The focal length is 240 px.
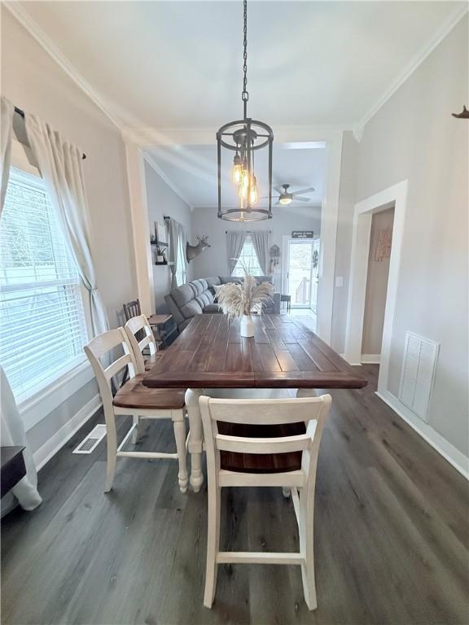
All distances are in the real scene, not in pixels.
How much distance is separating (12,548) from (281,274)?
23.0 feet

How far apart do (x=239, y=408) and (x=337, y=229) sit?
2897 millimetres

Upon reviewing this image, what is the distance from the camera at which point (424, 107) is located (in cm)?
187

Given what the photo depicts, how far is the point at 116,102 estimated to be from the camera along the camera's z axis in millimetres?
2420

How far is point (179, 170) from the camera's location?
425cm

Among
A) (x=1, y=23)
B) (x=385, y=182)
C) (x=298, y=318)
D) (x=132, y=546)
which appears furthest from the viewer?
(x=298, y=318)

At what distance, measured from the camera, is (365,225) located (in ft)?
9.38

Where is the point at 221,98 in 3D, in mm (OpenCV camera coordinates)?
(-130, -2080, 2352)

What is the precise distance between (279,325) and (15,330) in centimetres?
189

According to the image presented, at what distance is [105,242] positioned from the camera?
2518mm

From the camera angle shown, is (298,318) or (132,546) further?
(298,318)

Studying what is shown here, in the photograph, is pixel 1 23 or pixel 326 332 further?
pixel 326 332

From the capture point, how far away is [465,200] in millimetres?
1571

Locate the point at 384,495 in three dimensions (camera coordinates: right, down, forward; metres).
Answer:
(0.90, 1.09, 1.45)

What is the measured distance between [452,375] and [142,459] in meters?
2.24

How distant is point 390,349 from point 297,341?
1275 mm

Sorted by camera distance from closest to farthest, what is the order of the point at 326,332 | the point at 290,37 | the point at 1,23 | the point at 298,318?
the point at 1,23, the point at 290,37, the point at 326,332, the point at 298,318

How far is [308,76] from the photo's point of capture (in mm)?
2074

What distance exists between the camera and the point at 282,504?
1.41 meters

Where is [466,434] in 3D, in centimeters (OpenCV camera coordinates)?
(151, 79, 157)

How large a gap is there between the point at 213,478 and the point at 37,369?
156 cm

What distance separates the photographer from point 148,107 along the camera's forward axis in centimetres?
249

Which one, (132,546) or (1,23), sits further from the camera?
(1,23)
